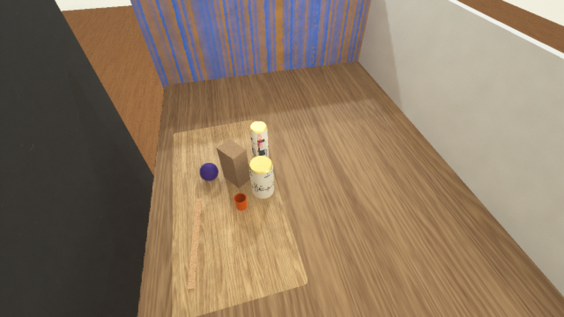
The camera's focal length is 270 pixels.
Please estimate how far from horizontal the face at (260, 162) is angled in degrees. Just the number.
0
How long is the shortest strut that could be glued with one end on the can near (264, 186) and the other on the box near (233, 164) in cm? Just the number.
2.8
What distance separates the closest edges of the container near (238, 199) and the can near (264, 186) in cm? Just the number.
3.0
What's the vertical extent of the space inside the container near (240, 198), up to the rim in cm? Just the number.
3.4
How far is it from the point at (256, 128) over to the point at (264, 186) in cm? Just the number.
18.0
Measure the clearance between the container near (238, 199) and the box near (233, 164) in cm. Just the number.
4.6
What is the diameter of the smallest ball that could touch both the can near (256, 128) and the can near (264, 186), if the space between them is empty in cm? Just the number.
8.3
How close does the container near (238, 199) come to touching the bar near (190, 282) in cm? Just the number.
9.8
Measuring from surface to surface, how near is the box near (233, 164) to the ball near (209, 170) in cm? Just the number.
1.3
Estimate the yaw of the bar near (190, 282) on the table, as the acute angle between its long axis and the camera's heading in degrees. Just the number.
7
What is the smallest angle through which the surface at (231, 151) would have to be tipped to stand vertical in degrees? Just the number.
89
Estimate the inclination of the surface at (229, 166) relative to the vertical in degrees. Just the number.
0
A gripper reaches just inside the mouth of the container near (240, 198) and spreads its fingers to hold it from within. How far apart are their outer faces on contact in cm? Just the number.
3.1
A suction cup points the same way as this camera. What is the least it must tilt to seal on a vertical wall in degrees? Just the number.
47
